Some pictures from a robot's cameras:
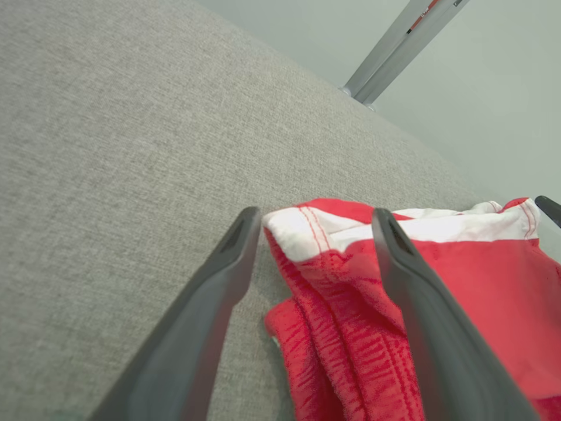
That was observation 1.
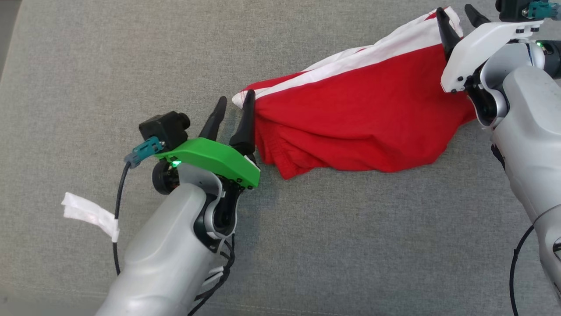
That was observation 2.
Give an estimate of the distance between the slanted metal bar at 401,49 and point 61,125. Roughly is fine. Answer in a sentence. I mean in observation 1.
The 3D distance between the slanted metal bar at 401,49 and point 61,125 comes to 0.56 metres.
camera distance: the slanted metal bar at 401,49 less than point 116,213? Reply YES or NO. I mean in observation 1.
NO
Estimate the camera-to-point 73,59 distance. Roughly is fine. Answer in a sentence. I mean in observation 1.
Looking through the camera, point 73,59 is about 0.15 metres away.
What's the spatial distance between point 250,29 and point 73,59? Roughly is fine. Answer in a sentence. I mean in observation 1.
The vector from point 250,29 to point 73,59 has a length of 0.45 metres.
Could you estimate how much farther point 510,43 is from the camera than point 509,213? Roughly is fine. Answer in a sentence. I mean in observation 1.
The extra depth of point 510,43 over point 509,213 is 0.20 metres.
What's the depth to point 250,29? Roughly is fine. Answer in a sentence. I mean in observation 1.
Point 250,29 appears at a camera distance of 0.52 metres.
